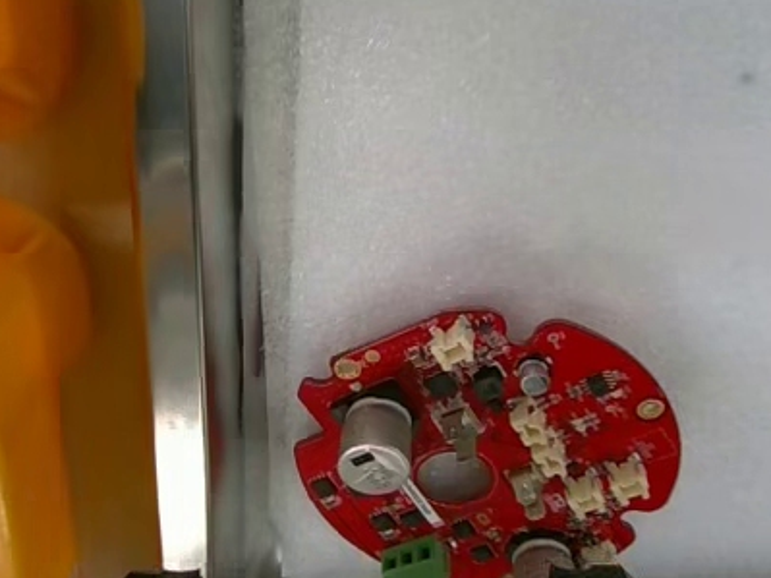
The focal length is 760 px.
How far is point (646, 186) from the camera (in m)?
0.17
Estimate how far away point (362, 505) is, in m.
0.19
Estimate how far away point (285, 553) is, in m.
0.20
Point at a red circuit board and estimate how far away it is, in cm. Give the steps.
Pixel: (594, 404)
Edges: (308, 493), (664, 395)
Size in pixels = √((664 - 308)² + (493 - 395)²) = 369 px
Actual size ≈ 8.9 cm
Distance from the camera = focal length × actual size / size in pixels = 760 × 8.9 / 369 = 18.3 cm
